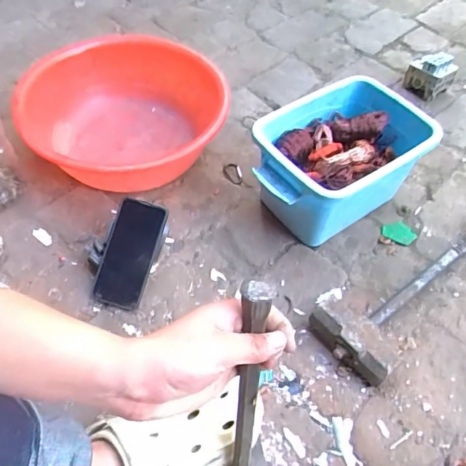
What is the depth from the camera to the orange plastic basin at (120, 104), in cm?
83.2
